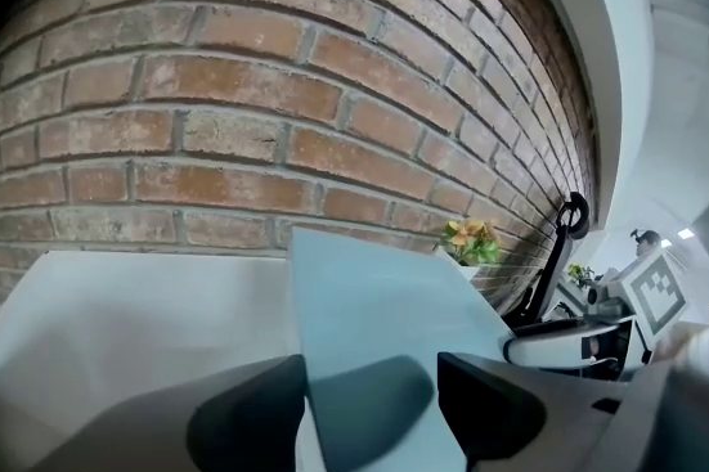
Q1. How far should the jaws open to grab the plant? Measure in millimetres. No need to be exact. Answer in JSON.
A1. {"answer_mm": 102}

Q2. Between the plant and the folder, which is at greater depth? Answer in JSON.
A2. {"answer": "plant"}

